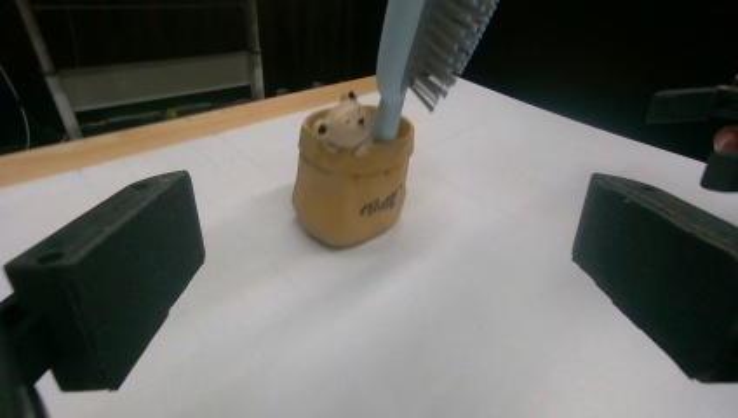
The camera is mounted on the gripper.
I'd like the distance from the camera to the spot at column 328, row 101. ~52.4 centimetres.
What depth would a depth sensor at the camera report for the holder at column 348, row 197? ~24.0 centimetres.
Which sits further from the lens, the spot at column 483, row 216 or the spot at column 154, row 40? The spot at column 154, row 40.
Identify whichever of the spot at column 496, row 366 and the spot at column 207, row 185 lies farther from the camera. The spot at column 207, row 185.
